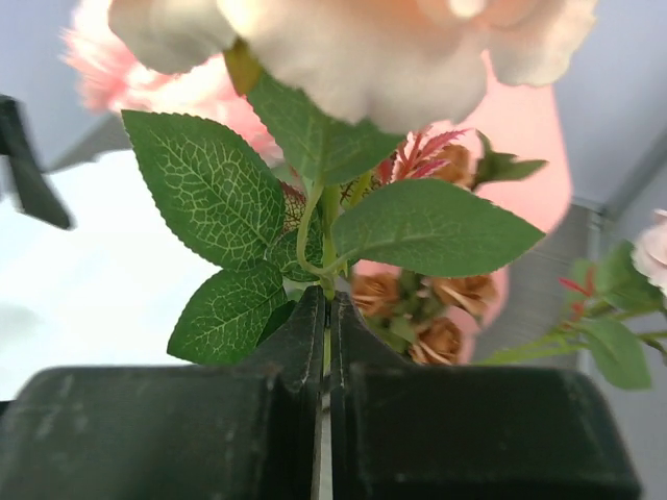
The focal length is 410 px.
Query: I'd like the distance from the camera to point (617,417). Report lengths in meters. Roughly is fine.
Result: The depth is 0.55 m.
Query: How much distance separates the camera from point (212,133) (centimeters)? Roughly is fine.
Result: I'd say 11 cm.
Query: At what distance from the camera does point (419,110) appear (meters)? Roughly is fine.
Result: Roughly 0.07 m from the viewpoint.
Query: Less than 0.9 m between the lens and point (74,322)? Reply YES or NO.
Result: YES
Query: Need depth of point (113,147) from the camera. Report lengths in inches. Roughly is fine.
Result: The depth is 36 in.
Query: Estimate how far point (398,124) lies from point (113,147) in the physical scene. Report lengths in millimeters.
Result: Around 1008 mm.
